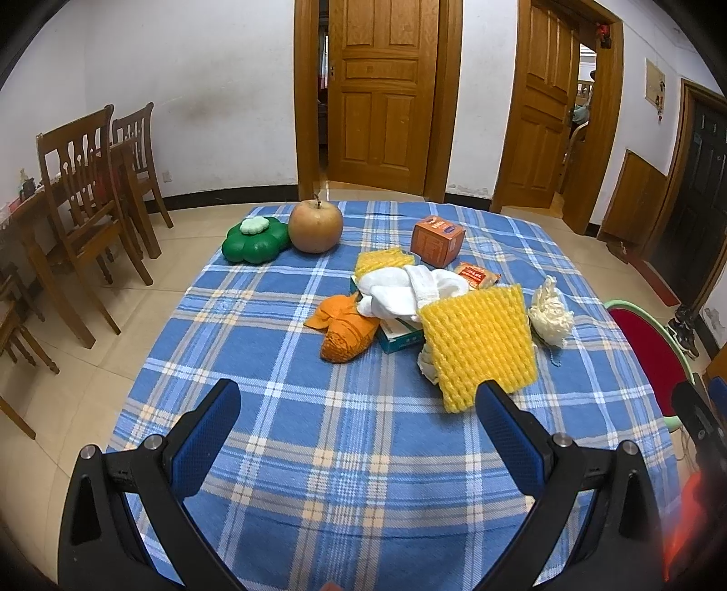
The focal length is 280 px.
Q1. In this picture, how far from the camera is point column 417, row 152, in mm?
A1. 1759mm

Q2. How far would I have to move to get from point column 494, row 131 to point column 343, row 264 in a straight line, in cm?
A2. 171.4cm

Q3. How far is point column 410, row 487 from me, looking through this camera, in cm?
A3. 14.9cm

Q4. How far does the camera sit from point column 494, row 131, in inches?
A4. 54.7in

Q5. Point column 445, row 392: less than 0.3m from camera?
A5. yep

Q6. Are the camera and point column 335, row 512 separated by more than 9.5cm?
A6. yep

